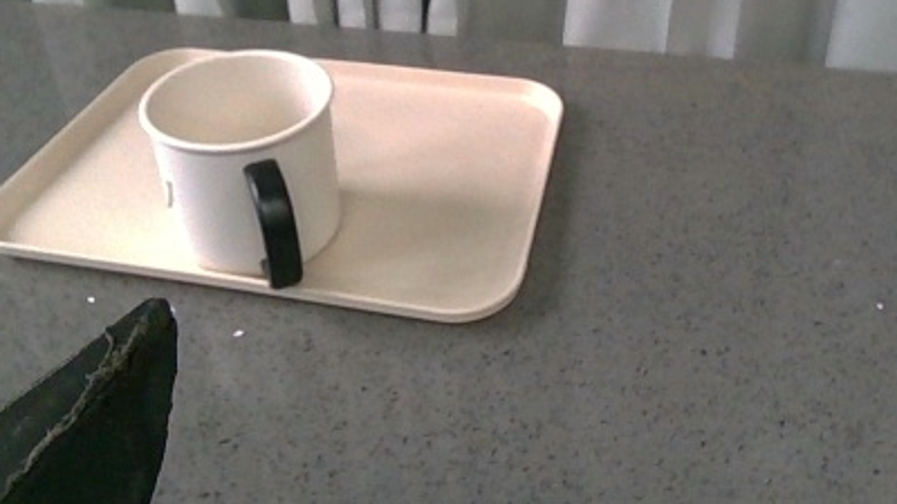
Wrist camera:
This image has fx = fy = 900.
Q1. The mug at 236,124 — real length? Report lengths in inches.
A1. 4.7

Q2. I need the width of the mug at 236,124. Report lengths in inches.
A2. 3.3

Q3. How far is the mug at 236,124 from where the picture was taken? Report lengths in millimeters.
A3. 493

